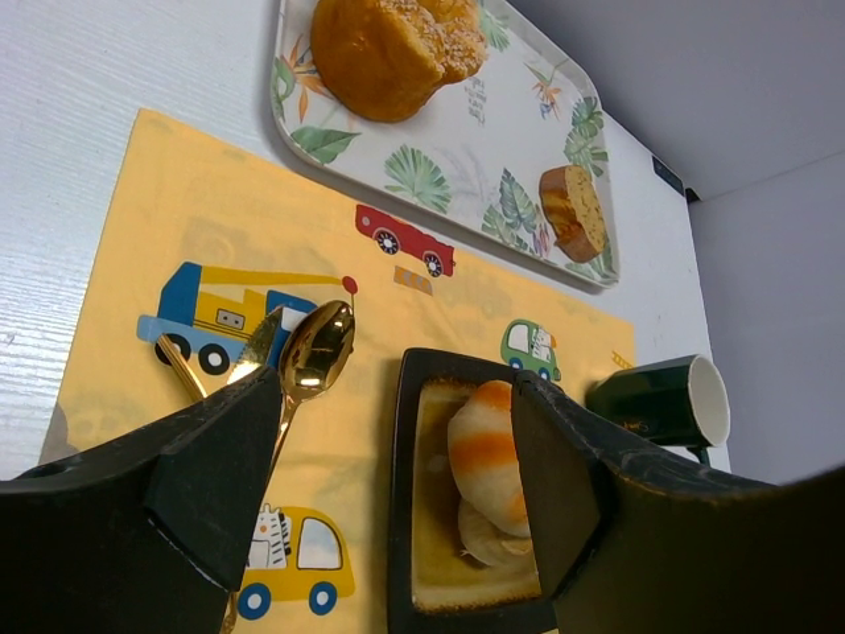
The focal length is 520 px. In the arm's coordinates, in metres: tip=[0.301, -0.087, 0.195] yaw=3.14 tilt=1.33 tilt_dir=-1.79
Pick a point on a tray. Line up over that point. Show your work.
Tray: pixel (468, 159)
Where the gripper would land: (180, 443)
Offset right in the image ≈ 0.211 m
Offset up in the image ≈ 0.279 m
Image right, in the arm's axes = (cos(yaw), sin(yaw)) = (cos(3.14), sin(3.14)) = (-1.000, 0.002)
Image up, in the arm's axes = (-sin(yaw), cos(yaw)) = (-0.002, -1.000)
Move = offset right × image right + offset up × image up = 0.211 × (-1.000, 0.002) + 0.279 × (-0.002, -1.000) = (-0.212, -0.279) m
Target = tip + move = (0.301, -0.087) + (-0.212, -0.279) = (0.089, -0.366) m
Length of the move = √((-0.212)² + (-0.279)²) = 0.350 m
Lined up before the move (within 0.02 m)? 0.350 ≥ 0.02, so no
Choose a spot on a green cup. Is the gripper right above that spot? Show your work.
Green cup: pixel (670, 402)
Where the gripper would land: (180, 443)
Offset right in the image ≈ 0.380 m
Offset up in the image ≈ 0.061 m
Image right, in the arm's axes = (cos(yaw), sin(yaw)) = (cos(3.14), sin(3.14)) = (-1.000, 0.002)
Image up, in the arm's axes = (-sin(yaw), cos(yaw)) = (-0.002, -1.000)
Move = offset right × image right + offset up × image up = 0.380 × (-1.000, 0.002) + 0.061 × (-0.002, -1.000) = (-0.380, -0.060) m
Target = tip + move = (0.301, -0.087) + (-0.380, -0.060) = (-0.079, -0.147) m
Length of the move = √((-0.380)² + (-0.060)²) = 0.385 m
Lined up (within 0.02 m)? 0.385 ≥ 0.02, so no
